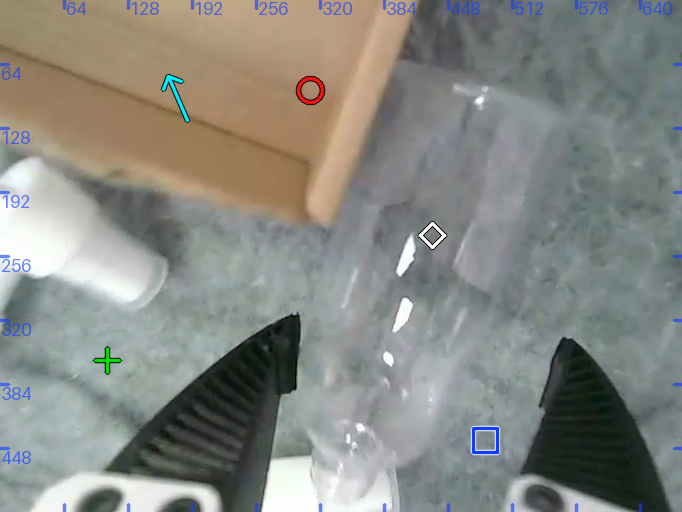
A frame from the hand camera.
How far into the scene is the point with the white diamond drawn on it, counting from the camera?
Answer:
0.140 m
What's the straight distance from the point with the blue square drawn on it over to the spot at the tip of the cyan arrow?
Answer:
0.144 m
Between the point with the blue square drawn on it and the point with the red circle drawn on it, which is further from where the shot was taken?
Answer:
The point with the blue square drawn on it
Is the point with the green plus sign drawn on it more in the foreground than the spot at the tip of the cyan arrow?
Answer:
No
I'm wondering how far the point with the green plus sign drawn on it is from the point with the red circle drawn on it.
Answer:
0.102 m
